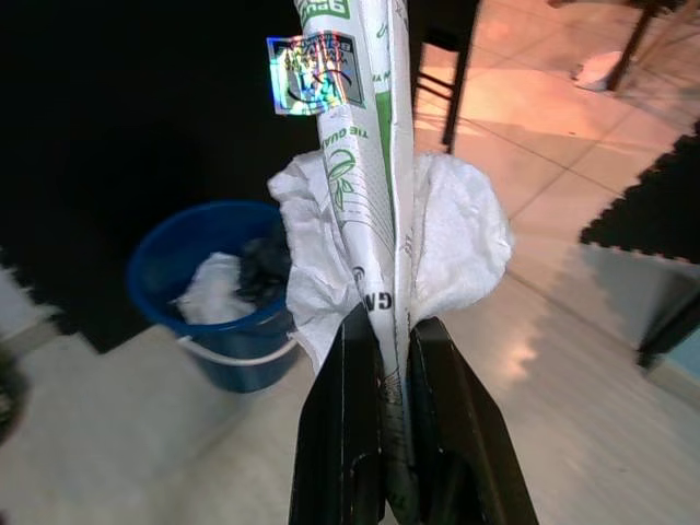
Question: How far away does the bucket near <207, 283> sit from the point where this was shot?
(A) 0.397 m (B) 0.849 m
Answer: (B) 0.849 m

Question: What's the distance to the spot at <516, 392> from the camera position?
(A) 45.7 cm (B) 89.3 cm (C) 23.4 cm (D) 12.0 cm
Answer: (B) 89.3 cm

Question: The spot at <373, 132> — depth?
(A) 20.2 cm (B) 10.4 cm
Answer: (B) 10.4 cm

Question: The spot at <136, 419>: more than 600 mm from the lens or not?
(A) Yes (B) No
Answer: (A) Yes

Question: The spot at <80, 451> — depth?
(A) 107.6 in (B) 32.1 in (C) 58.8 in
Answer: (B) 32.1 in

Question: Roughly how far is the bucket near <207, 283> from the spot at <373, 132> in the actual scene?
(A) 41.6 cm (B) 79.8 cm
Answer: (B) 79.8 cm

